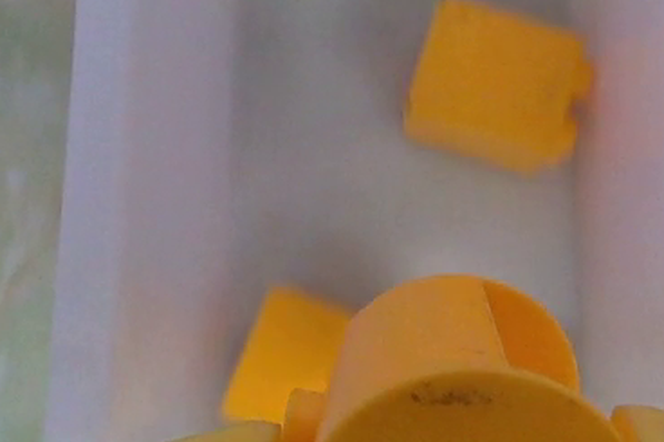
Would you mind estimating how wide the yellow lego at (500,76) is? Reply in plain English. The span of the yellow lego at (500,76) from edge to edge is 3.9 cm.
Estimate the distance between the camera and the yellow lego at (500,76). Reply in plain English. The estimated depth of the yellow lego at (500,76) from the camera is 17.5 cm.
